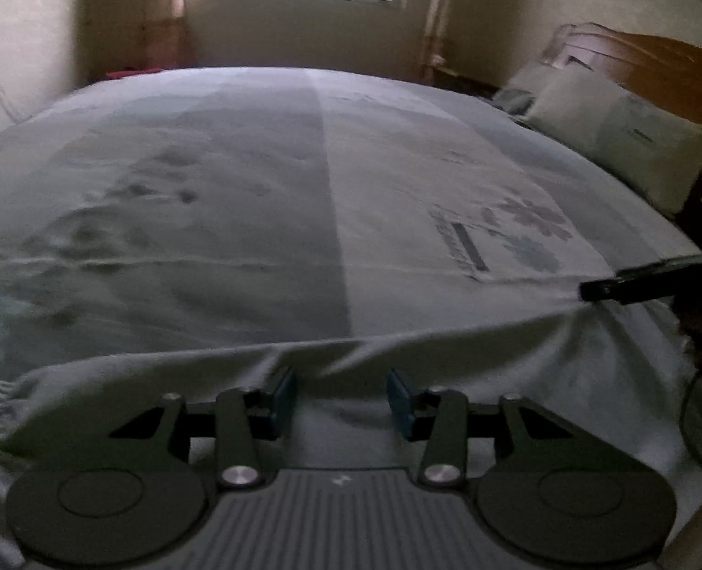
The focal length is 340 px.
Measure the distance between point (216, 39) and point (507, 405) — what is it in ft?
8.358

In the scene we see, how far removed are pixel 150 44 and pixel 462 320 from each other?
253.3 cm

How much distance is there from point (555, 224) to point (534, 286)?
0.175 m

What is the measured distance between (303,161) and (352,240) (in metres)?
0.161

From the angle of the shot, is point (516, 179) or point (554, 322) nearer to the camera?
point (554, 322)

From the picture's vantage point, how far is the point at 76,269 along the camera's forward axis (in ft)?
0.648

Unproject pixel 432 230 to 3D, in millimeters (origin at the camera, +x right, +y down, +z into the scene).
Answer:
(75, -51, 308)

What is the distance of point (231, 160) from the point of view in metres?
0.354

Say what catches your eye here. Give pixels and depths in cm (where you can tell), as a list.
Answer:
- wide bed [262,176]: 33.4 cm
- wooden headboard [657,60]
- pillow [622,129]
- grey garment [505,364]: 19.3 cm

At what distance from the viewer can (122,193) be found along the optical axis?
0.277m

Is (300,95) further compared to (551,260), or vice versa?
(300,95)

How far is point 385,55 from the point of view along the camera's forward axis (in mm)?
1980

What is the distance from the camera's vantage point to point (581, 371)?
0.654ft

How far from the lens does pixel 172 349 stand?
6.60 inches

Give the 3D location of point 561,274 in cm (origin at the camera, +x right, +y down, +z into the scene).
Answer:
(21.3, -1.1, 30.1)

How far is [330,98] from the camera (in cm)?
67.1

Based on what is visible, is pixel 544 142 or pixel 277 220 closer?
pixel 277 220

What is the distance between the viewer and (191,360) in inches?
5.74
